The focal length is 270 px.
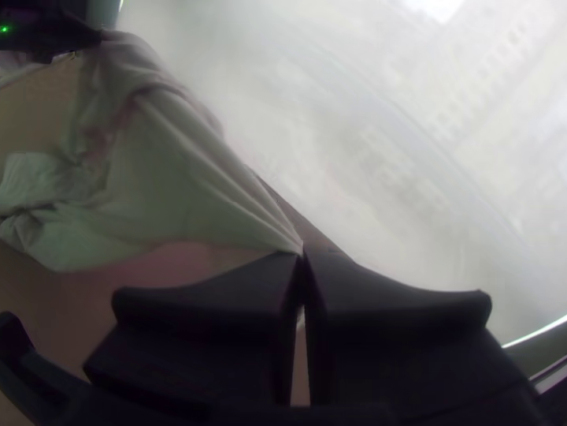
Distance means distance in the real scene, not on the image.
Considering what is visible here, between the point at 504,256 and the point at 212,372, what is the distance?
2.365 ft

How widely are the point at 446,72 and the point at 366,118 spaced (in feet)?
0.65

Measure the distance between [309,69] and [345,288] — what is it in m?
0.57

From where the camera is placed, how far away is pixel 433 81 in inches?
16.43

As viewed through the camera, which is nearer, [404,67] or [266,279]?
[266,279]

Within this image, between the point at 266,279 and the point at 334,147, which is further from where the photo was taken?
the point at 334,147

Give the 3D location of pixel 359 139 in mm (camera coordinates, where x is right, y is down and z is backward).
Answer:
(165, -159, -558)

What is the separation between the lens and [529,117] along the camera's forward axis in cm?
33.5

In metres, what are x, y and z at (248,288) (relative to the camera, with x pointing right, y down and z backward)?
(-0.008, 0.017, -0.058)

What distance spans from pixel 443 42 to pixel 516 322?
79.8cm

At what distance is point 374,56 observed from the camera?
0.45 metres

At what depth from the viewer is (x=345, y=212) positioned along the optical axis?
651mm

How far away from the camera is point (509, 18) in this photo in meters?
0.26

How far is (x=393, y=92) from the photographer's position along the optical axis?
18.46 inches

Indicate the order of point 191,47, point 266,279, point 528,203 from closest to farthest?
point 266,279 → point 528,203 → point 191,47

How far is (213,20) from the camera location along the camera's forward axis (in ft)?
1.79

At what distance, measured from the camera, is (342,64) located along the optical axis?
0.48 metres

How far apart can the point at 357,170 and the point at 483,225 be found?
333mm

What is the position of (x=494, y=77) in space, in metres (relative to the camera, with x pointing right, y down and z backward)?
(0.398, -0.244, -0.345)

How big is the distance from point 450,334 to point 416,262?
2.237 ft

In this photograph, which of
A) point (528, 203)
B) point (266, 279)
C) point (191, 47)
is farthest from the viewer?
point (191, 47)

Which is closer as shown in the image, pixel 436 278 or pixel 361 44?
pixel 361 44

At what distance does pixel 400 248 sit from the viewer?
0.64m
